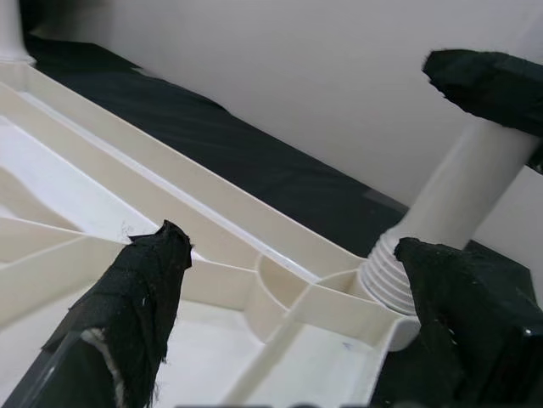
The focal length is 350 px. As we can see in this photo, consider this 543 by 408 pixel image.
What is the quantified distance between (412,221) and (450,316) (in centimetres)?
18.9

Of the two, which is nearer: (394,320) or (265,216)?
(394,320)

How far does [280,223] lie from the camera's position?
297 millimetres

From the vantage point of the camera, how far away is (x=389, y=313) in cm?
23.5

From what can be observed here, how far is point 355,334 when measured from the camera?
0.239 meters

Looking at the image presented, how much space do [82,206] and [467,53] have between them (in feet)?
0.947

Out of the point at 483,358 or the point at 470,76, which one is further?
the point at 470,76

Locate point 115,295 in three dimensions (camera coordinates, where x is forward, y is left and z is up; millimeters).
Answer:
(63, 29, -16)

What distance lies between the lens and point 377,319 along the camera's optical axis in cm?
23.7

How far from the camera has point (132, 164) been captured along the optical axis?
0.322 meters

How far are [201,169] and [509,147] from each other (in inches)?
9.32

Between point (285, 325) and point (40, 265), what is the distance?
14.7 cm

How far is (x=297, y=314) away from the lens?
0.230m

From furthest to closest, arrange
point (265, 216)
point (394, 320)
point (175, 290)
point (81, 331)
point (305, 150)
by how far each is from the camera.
point (305, 150), point (265, 216), point (394, 320), point (175, 290), point (81, 331)

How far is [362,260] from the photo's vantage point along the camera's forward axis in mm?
281

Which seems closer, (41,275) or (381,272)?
(41,275)

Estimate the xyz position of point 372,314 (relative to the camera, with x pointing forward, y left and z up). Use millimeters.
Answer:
(237, -69, -74)

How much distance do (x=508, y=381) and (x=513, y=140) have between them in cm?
18.2

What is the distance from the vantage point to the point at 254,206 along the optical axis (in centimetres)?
30.3

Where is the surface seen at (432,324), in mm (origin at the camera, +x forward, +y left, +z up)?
(83, -38, -28)

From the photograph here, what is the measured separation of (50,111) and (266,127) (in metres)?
0.320

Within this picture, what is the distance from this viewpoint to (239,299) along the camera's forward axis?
0.239 metres

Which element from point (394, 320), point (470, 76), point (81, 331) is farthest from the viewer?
point (394, 320)
